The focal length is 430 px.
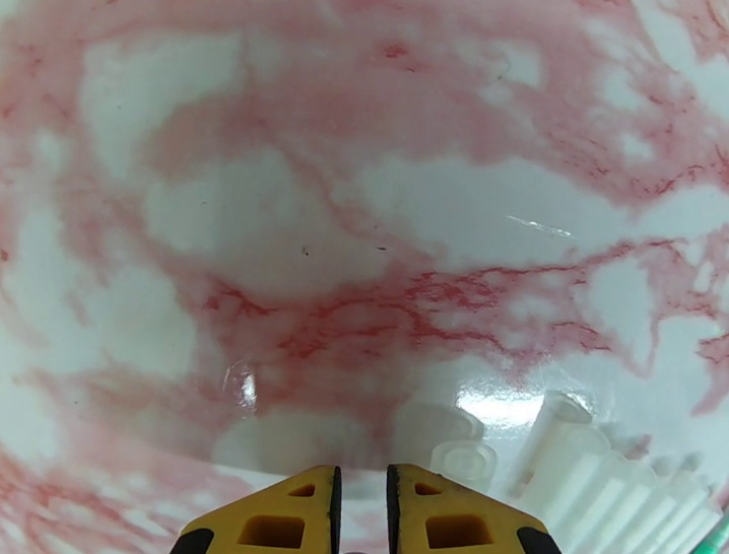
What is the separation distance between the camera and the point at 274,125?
0.234 feet

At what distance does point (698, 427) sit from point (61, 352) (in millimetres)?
189

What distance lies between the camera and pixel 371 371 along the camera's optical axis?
8.7 centimetres

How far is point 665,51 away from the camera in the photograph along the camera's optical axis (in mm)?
66

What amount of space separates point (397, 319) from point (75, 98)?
81 mm

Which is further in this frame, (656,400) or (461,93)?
(656,400)

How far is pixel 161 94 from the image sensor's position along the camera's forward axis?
0.068 meters

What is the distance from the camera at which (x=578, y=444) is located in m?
0.095

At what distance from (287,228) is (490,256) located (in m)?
0.038

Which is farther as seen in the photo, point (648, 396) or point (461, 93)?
point (648, 396)

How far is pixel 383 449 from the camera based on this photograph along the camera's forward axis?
9.4cm

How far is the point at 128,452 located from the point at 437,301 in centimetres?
8.8

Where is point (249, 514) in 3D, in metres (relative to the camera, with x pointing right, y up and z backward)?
(-0.021, -0.044, -0.068)

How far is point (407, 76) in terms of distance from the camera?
0.227 ft

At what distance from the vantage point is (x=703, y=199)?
0.252 feet

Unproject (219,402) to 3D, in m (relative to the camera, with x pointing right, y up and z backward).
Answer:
(-0.032, -0.028, -0.089)

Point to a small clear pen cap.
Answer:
(465, 463)

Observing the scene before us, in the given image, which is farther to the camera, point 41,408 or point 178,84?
point 41,408
